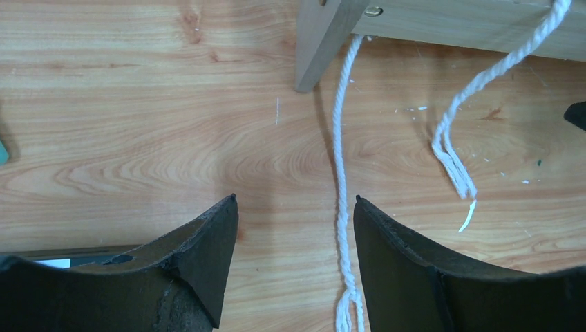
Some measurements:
Distance to the spot at pixel <379, 157> exceeds distance to the spot at pixel <469, 264> by how much?
A: 22.0 inches B: 7.3 inches C: 10.6 inches D: 15.3 inches
-> B
Distance to the spot at pixel <343, 158> exceeds distance to the spot at pixel <218, 216> by how much?
A: 2.6 inches B: 5.5 inches
-> B
Distance to the spot at pixel <508, 115> exceeds distance to the spot at pixel <103, 60> by how much?
A: 1.5 inches B: 2.4 inches
-> B
Depth reading at the spot at pixel <247, 173>?
A: 9.4 inches B: 4.3 inches
-> A
